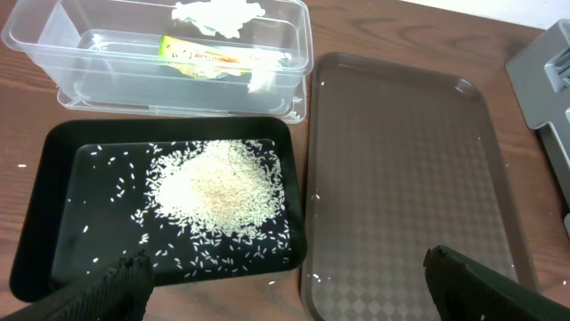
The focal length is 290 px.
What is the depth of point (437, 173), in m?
0.419
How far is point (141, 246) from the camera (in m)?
0.311
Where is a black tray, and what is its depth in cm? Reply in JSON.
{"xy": [72, 205], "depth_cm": 31.8}
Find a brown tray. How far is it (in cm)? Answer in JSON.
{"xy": [408, 190], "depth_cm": 39.8}
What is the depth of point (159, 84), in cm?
34.4
